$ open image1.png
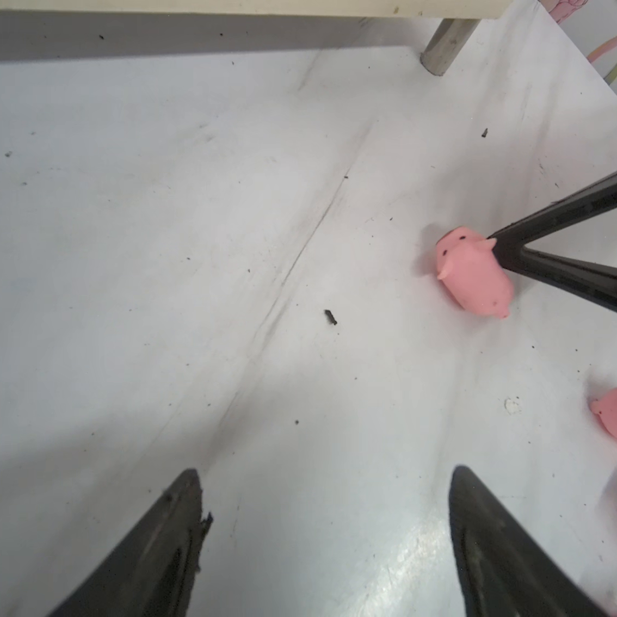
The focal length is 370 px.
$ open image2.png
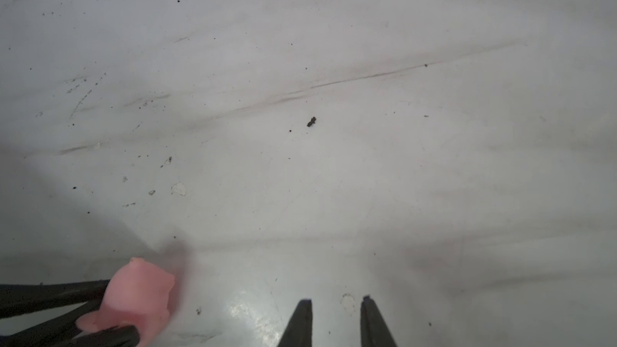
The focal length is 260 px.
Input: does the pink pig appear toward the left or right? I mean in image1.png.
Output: right
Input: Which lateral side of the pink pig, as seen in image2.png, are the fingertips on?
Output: right
